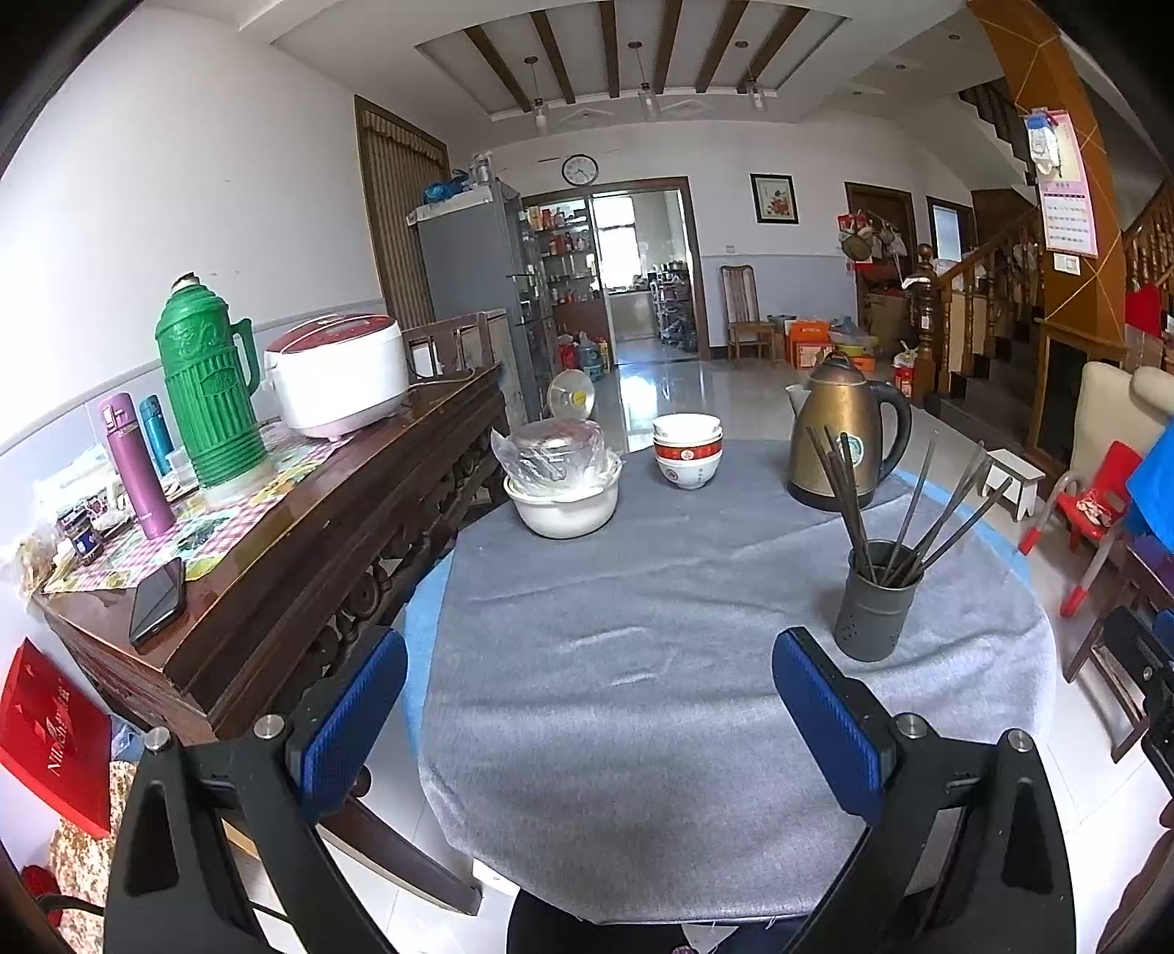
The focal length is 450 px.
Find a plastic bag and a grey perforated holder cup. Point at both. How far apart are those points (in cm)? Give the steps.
Plastic bag: at (548, 459), depth ≈ 61.1 cm
Grey perforated holder cup: at (874, 610), depth ≈ 34.2 cm
Offset in the image plane ≈ 35.1 cm
Depth offset = 61.1 − 34.2 = 26.9 cm
Distance = √(offset in the image plane² + depth offset²) = √(35.1² + 26.9²) = 44.2 cm
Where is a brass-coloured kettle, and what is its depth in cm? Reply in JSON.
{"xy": [837, 398], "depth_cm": 56.3}
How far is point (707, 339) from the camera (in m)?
4.447
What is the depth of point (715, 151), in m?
3.422
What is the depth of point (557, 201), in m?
3.849
